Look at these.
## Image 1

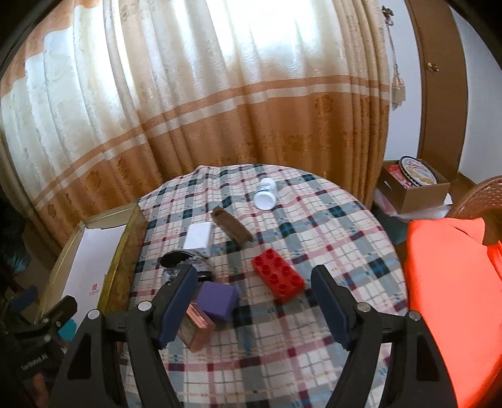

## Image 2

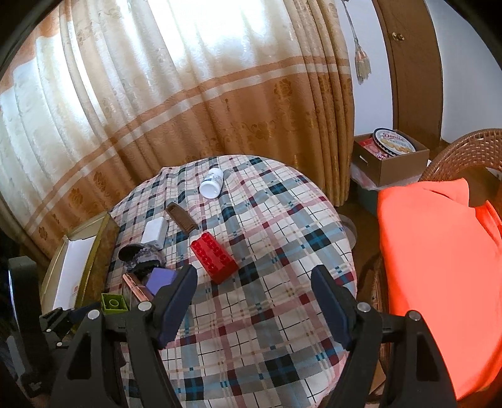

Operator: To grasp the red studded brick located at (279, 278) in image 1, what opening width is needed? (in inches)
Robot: The red studded brick located at (279, 278) in image 1: about 1.3 inches.
